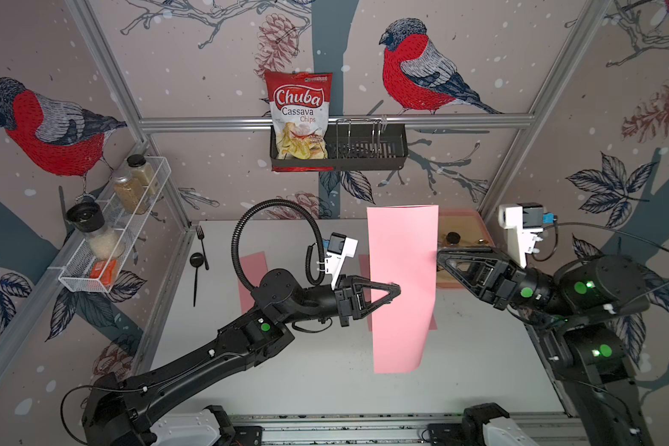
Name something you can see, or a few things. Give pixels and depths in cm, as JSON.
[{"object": "pink paper sheet", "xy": [250, 266], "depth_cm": 110.3}, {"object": "black fork", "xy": [201, 235], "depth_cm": 119.4}, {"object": "black ladle spoon", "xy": [197, 260], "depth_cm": 110.9}, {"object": "aluminium base rail", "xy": [329, 440], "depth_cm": 76.3}, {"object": "Chuba cassava chips bag", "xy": [299, 103], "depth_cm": 83.2}, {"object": "spice jar dark lid", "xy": [143, 174], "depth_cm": 82.3}]
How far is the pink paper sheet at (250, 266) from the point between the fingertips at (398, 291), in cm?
69.2
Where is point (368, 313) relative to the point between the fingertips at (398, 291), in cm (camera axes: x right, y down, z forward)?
-5.1, 3.6, -0.4
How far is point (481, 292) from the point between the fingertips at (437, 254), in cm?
8.0
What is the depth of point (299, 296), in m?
0.485
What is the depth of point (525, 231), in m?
0.427
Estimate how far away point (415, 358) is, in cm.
54.6
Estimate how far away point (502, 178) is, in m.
1.098
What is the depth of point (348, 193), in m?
1.207
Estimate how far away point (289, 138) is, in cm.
86.7
